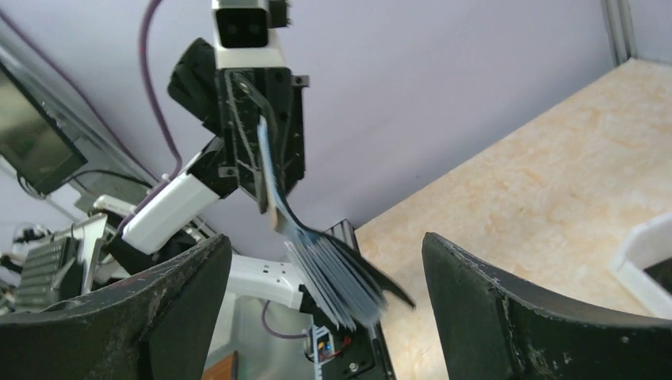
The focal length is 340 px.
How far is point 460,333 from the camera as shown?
10.6 centimetres

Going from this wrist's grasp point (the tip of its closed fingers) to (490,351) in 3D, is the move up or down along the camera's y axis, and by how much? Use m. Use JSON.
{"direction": "down", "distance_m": 0.020}

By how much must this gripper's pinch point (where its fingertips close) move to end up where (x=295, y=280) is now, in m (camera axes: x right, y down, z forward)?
(-0.062, 0.122, 0.404)

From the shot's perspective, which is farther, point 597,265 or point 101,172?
point 101,172

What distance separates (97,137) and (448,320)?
2.641 ft

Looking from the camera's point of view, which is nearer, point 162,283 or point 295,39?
point 162,283

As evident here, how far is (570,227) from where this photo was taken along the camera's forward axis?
0.529m

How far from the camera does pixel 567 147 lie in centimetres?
64.7

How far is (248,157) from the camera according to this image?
0.290 m

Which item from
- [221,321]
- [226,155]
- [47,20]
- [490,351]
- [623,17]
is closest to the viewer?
[490,351]

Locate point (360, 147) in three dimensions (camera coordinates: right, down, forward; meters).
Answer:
(0.056, -0.105, 0.804)

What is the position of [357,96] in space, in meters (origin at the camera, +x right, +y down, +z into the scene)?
(0.045, -0.209, 0.743)

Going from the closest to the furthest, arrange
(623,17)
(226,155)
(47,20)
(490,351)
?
(490,351), (226,155), (47,20), (623,17)

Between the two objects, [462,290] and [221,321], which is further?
[221,321]

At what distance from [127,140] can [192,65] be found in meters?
0.485

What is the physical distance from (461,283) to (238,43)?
0.265 m

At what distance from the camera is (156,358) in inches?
3.35

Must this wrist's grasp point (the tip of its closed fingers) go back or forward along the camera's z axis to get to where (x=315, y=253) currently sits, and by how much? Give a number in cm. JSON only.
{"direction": "forward", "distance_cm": 4.6}

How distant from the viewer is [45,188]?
71.9 cm

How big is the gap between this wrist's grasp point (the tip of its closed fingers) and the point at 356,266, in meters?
0.049

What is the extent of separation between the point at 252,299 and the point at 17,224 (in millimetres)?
3326

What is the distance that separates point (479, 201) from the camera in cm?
68.0

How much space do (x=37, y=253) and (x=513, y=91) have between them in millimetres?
1094

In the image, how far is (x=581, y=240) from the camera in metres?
0.507

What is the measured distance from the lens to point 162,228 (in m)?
0.482

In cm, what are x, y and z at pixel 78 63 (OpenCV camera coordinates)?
(-49.3, -24.6, 64.7)

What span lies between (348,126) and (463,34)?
0.997 feet
